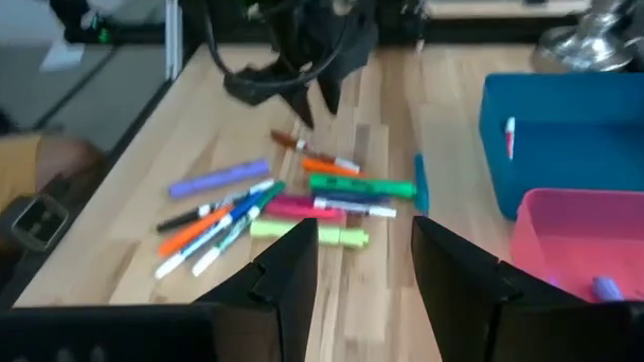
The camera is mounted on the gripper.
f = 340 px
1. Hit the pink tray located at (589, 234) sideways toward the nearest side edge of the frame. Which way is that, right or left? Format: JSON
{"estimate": "right"}
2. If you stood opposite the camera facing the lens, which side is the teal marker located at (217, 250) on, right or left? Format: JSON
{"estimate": "right"}
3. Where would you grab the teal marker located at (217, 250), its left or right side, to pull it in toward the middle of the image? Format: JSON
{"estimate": "right"}
